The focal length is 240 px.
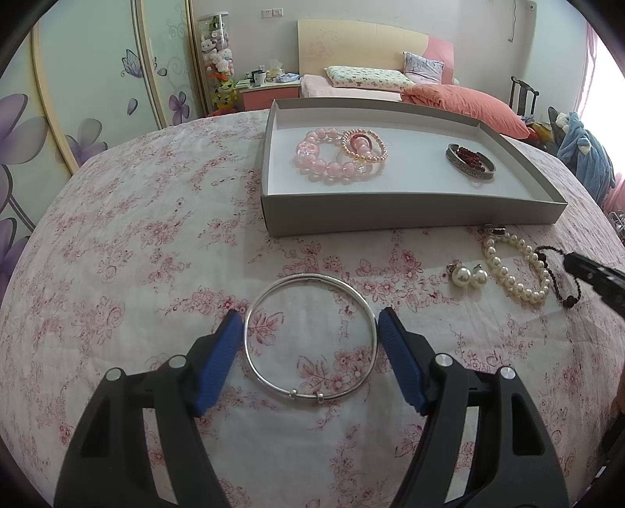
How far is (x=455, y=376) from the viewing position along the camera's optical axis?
2.48 inches

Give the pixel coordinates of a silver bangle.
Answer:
[311, 338]

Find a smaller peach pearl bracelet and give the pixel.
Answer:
(363, 147)

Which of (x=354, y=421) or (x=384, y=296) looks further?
(x=384, y=296)

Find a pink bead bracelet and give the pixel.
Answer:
(328, 154)

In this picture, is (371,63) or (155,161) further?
(371,63)

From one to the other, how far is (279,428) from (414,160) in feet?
0.829

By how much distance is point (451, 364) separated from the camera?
0.069m

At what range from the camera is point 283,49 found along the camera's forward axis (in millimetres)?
1446

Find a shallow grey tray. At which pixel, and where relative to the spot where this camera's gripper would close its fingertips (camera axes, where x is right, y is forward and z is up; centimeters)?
(410, 207), offset (6.3, 1.2, 6.5)

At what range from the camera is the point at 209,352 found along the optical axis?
0.260 ft

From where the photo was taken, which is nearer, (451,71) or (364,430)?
(364,430)

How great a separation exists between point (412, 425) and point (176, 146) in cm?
36.6

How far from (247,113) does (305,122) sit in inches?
4.61

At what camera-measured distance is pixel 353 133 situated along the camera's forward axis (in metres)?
0.223

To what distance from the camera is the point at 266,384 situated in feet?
0.331

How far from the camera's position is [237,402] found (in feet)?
0.311

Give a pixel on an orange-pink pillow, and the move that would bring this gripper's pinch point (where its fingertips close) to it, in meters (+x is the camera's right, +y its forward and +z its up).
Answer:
[465, 104], offset (0.772, 0.712, 0.792)

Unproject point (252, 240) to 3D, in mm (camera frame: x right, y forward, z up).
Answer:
(-40, 156, 10)

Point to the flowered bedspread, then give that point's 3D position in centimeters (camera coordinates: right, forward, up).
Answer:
[117,274], at (-14.7, 13.8, -1.5)

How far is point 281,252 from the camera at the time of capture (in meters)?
0.150

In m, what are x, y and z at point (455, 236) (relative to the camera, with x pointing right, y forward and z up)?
(0.108, 0.158, 0.014)

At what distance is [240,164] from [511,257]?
26.0 centimetres
